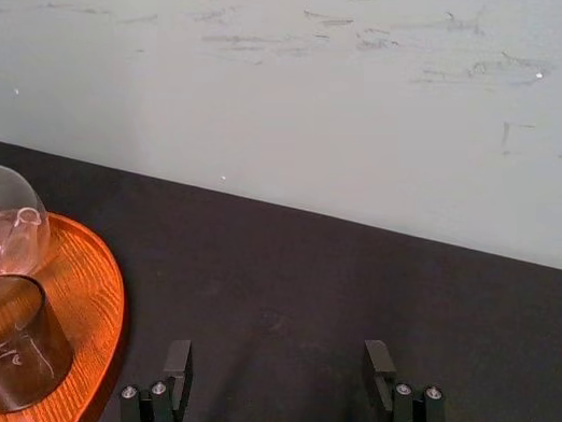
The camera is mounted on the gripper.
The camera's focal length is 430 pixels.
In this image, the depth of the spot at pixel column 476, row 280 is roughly 35.7 cm.
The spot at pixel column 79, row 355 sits 29.0 cm from the camera.
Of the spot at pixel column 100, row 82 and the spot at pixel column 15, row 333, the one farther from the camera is the spot at pixel column 100, row 82.
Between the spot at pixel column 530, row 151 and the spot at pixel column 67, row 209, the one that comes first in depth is the spot at pixel column 530, row 151.
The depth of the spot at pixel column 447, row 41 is 31.2 cm.
